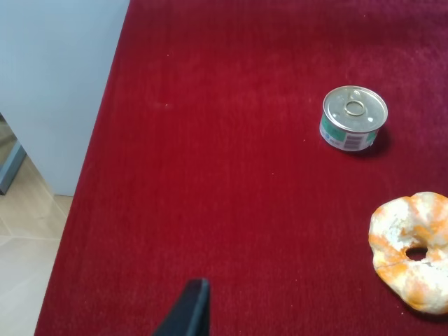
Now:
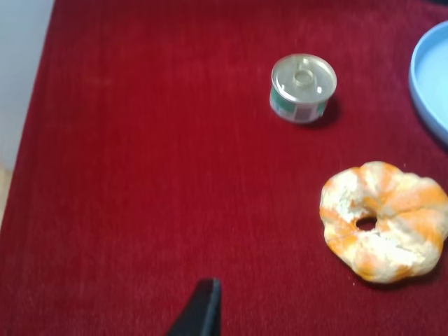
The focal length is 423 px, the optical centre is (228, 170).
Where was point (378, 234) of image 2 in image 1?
[428, 263]
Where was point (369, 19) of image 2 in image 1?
[420, 55]
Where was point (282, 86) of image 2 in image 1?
[333, 115]
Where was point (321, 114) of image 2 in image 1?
[371, 143]
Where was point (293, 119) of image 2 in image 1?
[343, 147]
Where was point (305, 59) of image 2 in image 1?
[356, 91]
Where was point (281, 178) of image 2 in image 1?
[330, 204]
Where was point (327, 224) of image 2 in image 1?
[377, 251]
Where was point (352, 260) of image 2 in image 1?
[401, 288]
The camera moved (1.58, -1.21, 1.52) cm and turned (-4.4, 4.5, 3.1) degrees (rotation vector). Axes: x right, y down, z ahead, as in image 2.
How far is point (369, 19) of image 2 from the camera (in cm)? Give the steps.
Match in image 1: (420, 55)
Lens distortion: small
With the camera's turn undone = (420, 55) rotated by (4.4, -4.5, -3.1) degrees = (378, 14)
Disparity in x = 378 − 369 = 9 px, too small to triangulate
Estimated depth ≈ 52.6 cm
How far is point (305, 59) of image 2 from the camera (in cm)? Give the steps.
Match in image 1: (356, 91)
Lens distortion: small
With the camera's turn undone = (356, 91) rotated by (4.4, -4.5, -3.1) degrees = (317, 53)
Disparity in x = 317 − 305 = 12 px
Pixels from centre = 317 − 228 = 89 px
Depth = (focal length × move right − pixels from centre × move ahead) / disparity = (423 × 1.58 − 89 × 1.52) / 12 = (668.34 − 135.28) / 12 = 533.06 / 12 = 44.4 cm
